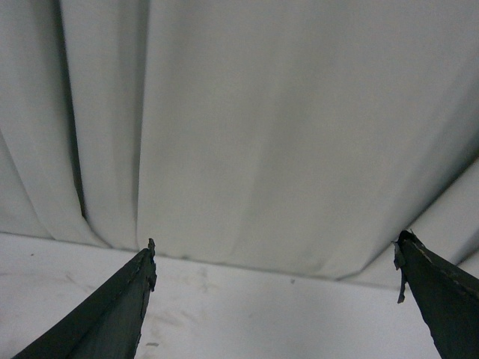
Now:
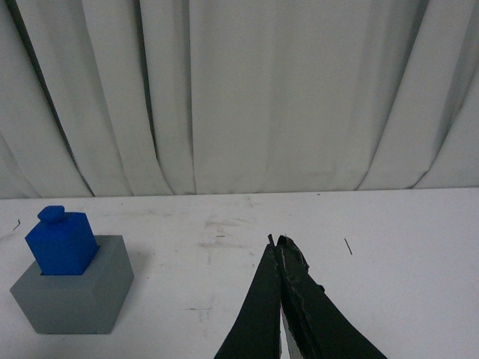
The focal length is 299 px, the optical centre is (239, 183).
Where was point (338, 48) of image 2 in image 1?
[372, 142]
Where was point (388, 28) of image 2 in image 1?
[450, 130]
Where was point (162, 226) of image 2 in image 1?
hidden
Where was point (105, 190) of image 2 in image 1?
[12, 228]
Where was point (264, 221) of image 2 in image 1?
[216, 321]
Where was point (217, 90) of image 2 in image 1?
[181, 159]
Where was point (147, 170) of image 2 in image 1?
[71, 224]
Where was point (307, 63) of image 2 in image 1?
[322, 151]
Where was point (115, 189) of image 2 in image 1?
[27, 231]
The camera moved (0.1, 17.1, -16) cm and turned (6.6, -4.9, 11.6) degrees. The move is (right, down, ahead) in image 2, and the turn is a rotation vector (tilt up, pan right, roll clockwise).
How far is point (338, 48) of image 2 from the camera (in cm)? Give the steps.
In image 1: (372, 142)
Lens distortion: small
Without the rotation = (372, 142) rotated by (-6.6, 4.9, -11.6) degrees = (394, 146)
Parallax in y = 146 − 48 = 98 px
Pixels from centre = 146 − 183 = -37 px
Depth = (focal length × move down − pixels from centre × move ahead) ÷ parallax = (299 × 17.1 − (-37) × (-16)) ÷ 98 = (5112.9 − 592) ÷ 98 = 4520.9 ÷ 98 = 46.1 cm
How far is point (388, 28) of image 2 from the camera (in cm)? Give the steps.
In image 1: (450, 130)
Lens distortion: small
Without the rotation = (450, 130) rotated by (-6.6, 4.9, -11.6) degrees = (473, 117)
Parallax in y = 117 − 28 = 89 px
Pixels from centre = 117 − 183 = -66 px
Depth = (focal length × move down − pixels from centre × move ahead) ÷ parallax = (299 × 17.1 − (-66) × (-16)) ÷ 89 = (5112.9 − 1056) ÷ 89 = 4056.9 ÷ 89 = 45.6 cm
